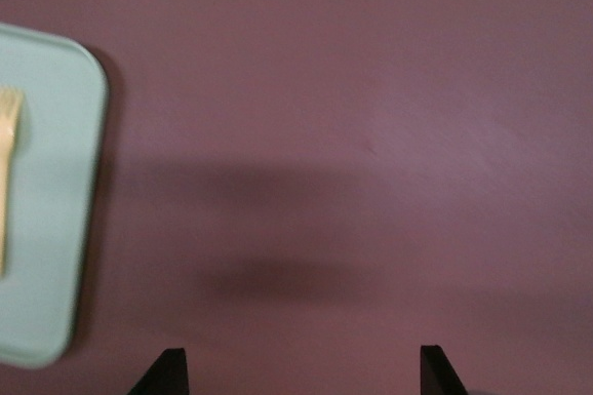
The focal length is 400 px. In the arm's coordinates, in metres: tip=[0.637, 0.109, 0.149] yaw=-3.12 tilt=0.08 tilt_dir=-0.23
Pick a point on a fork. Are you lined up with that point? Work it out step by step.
Fork: at (10, 95)
Where the gripper would land: (329, 266)
Offset right in the picture ≈ -0.255 m
Offset up in the picture ≈ 0.139 m
Picture right, in the arm's axes = (cos(yaw), sin(yaw)) = (cos(-3.12), sin(-3.12)) = (-1.000, -0.022)
Picture up, in the arm's axes = (-sin(yaw), cos(yaw)) = (0.022, -1.000)
Move = offset right · picture right + offset up · picture up = -0.255 · (-1.000, -0.022) + 0.139 · (0.022, -1.000) = (0.258, -0.133) m
Goal = tip + move = (0.637, 0.109) + (0.258, -0.133) = (0.895, -0.024) m
Distance to move = √(0.258² + (-0.133)²) = 0.290 m
Lined up (within 0.02 m)? 0.290 ≥ 0.02, so no
